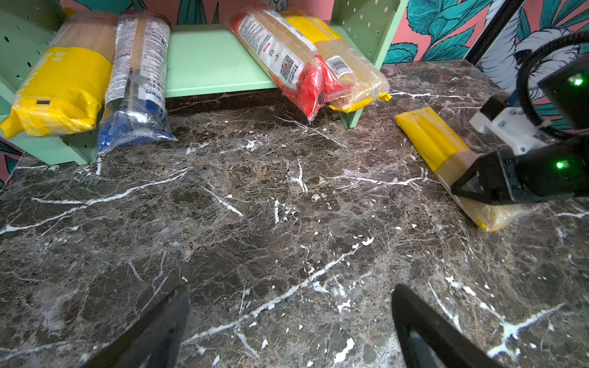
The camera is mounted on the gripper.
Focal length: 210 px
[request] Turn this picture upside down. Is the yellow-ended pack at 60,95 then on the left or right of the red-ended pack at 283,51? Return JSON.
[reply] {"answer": "right"}
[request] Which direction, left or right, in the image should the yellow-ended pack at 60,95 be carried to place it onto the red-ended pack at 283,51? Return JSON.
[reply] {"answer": "right"}
